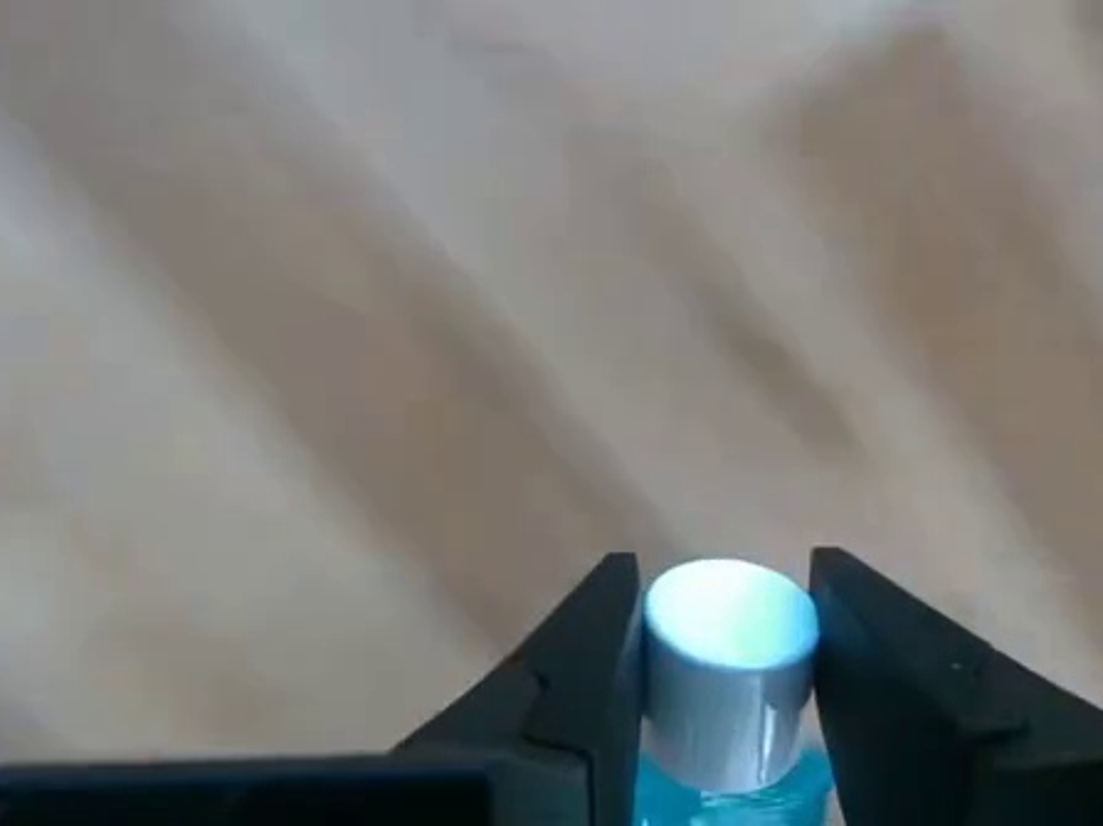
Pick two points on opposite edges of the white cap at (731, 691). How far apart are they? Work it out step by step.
Physical span ≈ 2.7 cm
Opposite edges: (731, 560), (731, 790)
Span in the image = 790 − 560 = 230 px
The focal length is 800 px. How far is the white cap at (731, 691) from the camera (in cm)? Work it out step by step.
Depth = focal length × physical span ÷ span in the image = 800 × 2.7 ÷ 230 = 9.4 cm
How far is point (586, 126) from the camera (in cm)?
12.3
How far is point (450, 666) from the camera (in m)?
0.151
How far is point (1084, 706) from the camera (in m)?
0.065
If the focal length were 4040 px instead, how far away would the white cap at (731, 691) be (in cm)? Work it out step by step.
Depth = focal length × physical span ÷ span in the image = 4040 × 2.7 ÷ 230 = 47.4 cm
